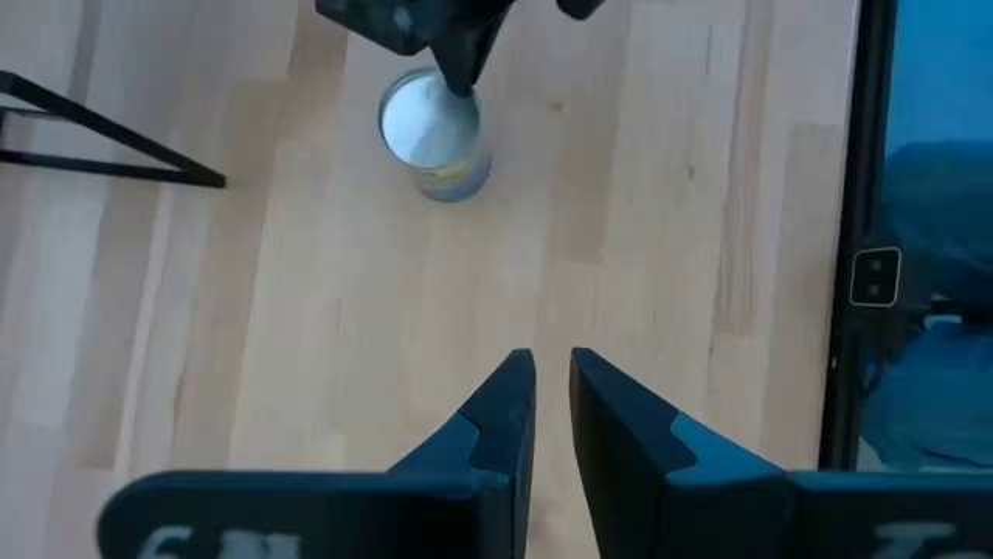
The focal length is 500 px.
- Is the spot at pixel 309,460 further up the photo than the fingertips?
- No
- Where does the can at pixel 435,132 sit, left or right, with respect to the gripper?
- Left
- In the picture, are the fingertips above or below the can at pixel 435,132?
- Below
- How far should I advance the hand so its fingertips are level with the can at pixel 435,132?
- 23.5 centimetres
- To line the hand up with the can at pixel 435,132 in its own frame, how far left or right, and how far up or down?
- Left by 5.3 centimetres / up by 3.7 centimetres
